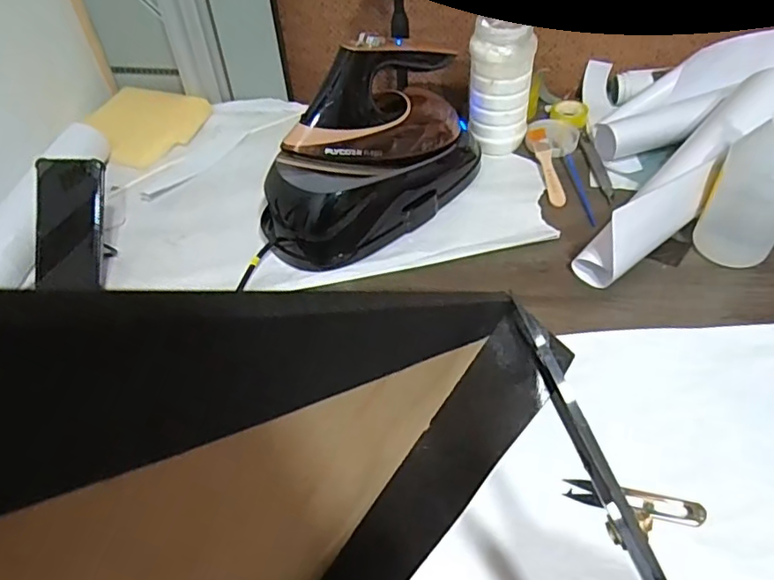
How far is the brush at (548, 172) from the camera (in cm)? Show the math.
Edges: (533, 128), (558, 208)
Real size across the view ≈ 10.9 cm
Size in the image = √((558 - 533)² + (208 - 128)²) = 84 px
Focal length ≈ 560 px
Depth = focal length · real size / size in the image = 560 · 10.9 / 84 = 72.7 cm
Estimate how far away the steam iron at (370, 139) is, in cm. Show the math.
Edges: (364, 33), (364, 257)
Real size across the view ≈ 25.8 cm
Size in the image = 257 - 33 = 224 px
Depth = focal length · real size / size in the image = 560 · 25.8 / 224 = 64.5 cm
